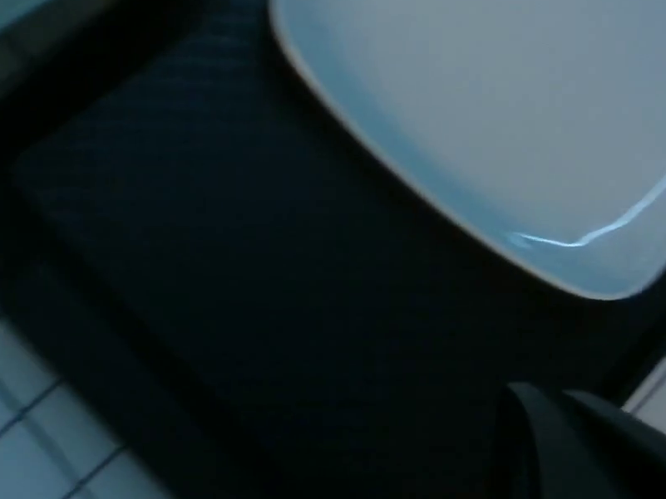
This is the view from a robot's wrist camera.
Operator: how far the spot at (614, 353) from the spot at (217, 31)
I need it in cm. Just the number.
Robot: 24.0
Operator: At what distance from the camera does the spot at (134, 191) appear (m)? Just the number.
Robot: 0.322
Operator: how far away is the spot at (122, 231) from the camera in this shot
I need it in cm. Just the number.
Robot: 31.9
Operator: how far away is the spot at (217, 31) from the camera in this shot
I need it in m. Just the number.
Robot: 0.337
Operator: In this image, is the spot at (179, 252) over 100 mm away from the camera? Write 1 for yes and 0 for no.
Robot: 1
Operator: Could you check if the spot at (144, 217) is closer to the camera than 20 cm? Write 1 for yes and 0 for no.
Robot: 0
